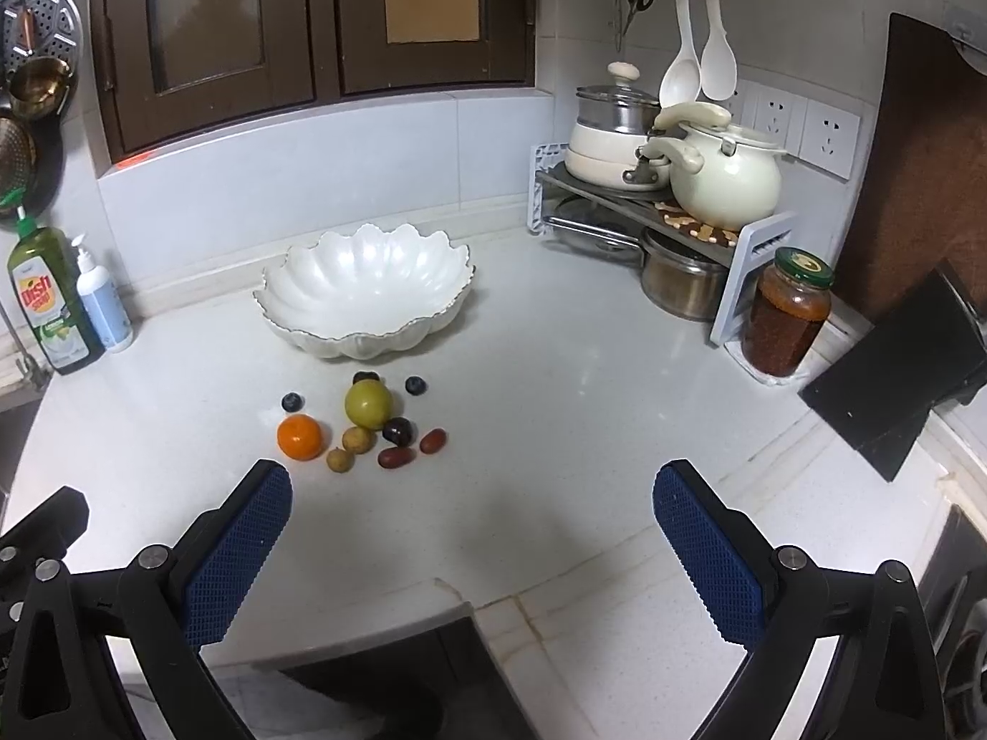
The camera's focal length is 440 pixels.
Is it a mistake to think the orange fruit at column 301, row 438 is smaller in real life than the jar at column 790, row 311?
no
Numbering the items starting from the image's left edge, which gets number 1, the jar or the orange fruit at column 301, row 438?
the orange fruit
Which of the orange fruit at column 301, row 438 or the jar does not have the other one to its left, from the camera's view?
the orange fruit
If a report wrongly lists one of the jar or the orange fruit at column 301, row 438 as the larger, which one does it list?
the orange fruit
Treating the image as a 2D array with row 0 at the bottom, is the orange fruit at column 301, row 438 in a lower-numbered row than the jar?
yes
